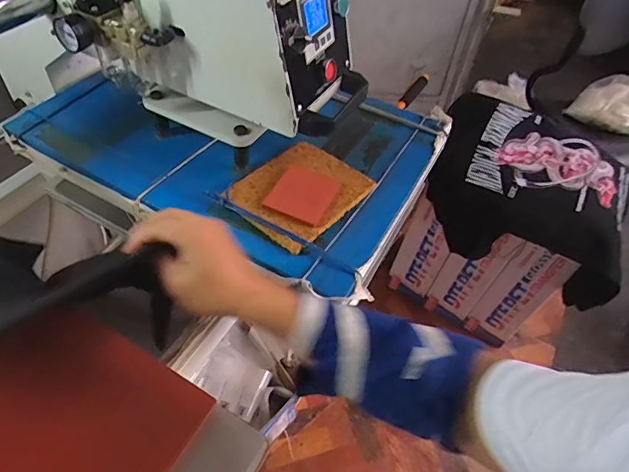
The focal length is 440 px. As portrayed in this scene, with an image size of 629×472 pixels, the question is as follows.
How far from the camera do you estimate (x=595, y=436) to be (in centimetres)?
26.0

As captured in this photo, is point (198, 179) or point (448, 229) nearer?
point (198, 179)

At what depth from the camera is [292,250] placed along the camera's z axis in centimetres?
55.9

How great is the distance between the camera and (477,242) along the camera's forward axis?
1.370 metres

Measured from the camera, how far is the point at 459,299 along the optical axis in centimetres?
168.2

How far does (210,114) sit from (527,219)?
994 mm

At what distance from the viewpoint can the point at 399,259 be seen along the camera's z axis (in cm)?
169.8

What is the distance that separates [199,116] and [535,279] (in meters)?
1.183

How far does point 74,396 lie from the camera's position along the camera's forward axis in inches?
23.37

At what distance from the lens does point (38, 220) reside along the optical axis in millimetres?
1233

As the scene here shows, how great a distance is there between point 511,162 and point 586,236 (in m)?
0.276

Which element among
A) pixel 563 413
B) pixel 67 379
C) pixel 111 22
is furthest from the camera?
pixel 67 379

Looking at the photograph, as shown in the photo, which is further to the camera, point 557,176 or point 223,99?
point 557,176

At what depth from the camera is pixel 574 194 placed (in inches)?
49.05

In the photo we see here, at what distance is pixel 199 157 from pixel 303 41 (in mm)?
228

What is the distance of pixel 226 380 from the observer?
116.0 centimetres

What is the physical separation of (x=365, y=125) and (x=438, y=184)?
0.647 meters

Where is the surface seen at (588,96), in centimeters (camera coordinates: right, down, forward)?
(98.6, -50.3, 167.4)

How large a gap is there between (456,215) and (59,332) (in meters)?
1.112

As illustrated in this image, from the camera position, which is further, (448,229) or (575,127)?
(575,127)

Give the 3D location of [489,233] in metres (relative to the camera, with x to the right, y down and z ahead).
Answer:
(0.510, -0.008, 1.336)

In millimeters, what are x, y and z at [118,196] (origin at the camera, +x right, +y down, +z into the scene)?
(-286, -58, 619)

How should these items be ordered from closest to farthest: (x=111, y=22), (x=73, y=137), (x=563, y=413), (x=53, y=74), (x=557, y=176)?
1. (x=563, y=413)
2. (x=111, y=22)
3. (x=73, y=137)
4. (x=53, y=74)
5. (x=557, y=176)
